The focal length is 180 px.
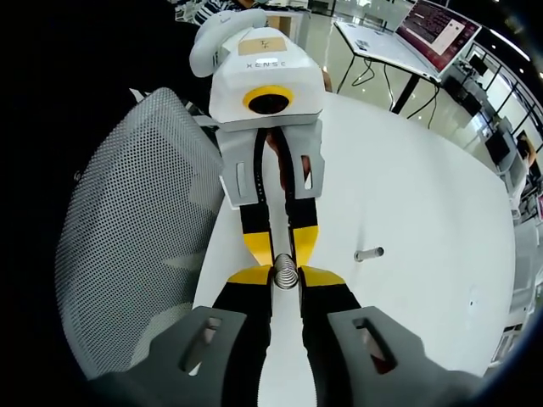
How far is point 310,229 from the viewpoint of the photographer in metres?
0.137

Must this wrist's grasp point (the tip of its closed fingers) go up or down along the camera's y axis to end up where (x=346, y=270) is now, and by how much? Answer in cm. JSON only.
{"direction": "down", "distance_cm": 4.4}

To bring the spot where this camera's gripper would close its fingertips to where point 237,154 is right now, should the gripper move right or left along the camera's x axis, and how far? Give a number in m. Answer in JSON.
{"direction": "left", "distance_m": 0.034}

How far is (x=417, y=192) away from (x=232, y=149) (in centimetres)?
36.0

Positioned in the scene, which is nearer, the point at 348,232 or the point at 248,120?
the point at 248,120

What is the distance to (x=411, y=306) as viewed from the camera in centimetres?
19.4

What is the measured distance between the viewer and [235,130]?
121 mm

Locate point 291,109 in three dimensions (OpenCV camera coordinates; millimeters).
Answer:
(8, -52, 99)

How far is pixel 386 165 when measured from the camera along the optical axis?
312mm

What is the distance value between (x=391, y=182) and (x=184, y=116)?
1.176 ft

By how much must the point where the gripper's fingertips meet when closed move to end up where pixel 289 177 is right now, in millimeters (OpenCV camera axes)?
(5, -76, 9)

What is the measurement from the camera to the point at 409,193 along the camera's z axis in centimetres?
28.8

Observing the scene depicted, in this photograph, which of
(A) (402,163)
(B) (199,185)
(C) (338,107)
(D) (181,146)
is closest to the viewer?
(D) (181,146)

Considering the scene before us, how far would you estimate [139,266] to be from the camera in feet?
0.513

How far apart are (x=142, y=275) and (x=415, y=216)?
448mm

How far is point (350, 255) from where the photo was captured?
23.6cm

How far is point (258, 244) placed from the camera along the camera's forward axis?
0.136 m

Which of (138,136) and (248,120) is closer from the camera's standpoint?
(248,120)

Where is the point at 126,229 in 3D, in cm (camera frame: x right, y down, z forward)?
(-16.6, 3.7, 14.2)

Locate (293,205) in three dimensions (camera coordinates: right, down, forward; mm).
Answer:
(11, 7, 135)

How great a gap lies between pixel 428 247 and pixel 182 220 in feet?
1.393

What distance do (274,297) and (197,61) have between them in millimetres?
253

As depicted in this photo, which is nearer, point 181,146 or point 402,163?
point 181,146

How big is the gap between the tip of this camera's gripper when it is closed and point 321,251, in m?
0.127

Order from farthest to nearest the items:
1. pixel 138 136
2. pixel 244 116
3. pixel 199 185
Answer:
pixel 199 185, pixel 138 136, pixel 244 116

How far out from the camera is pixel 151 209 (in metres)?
0.174

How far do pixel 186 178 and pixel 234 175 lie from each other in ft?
0.418
